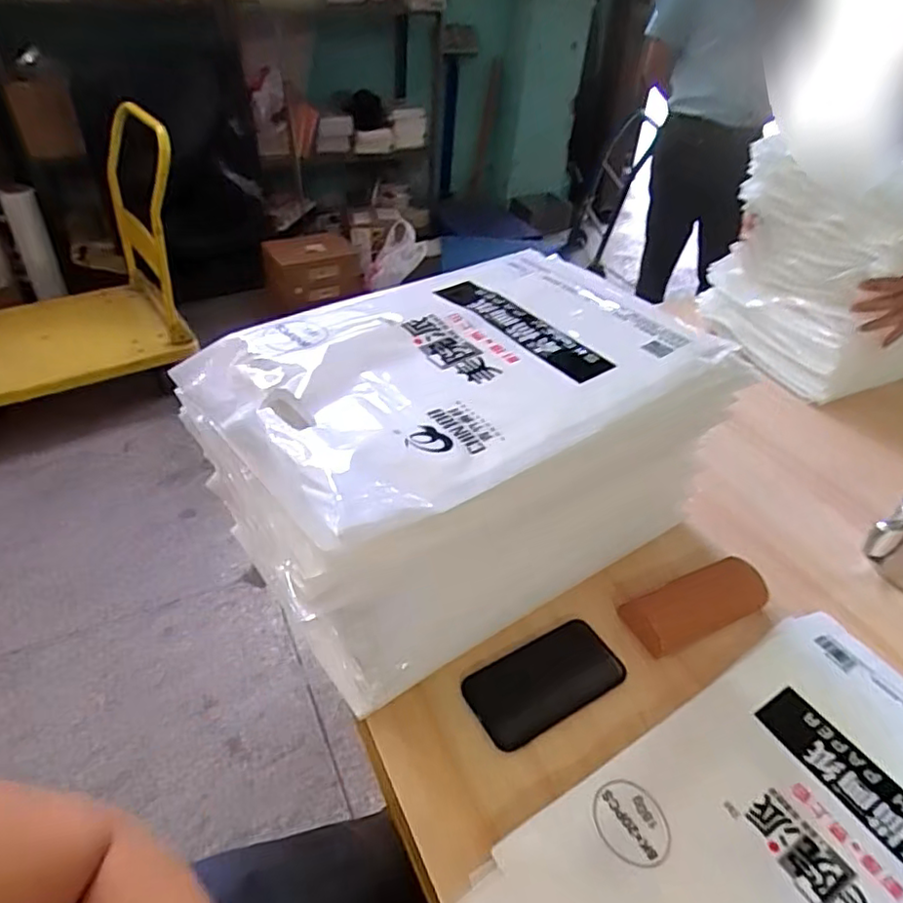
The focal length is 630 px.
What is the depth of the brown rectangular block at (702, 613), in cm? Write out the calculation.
Endpoints: (633, 635), (761, 576)
Actual span ~ 14.9 cm
Apparent span = sqrt((761 - 633)**2 + (635 - 576)**2) = 141 px
Depth = focal length * actual span / apparent span = 630 * 14.9 / 141 = 66.6 cm
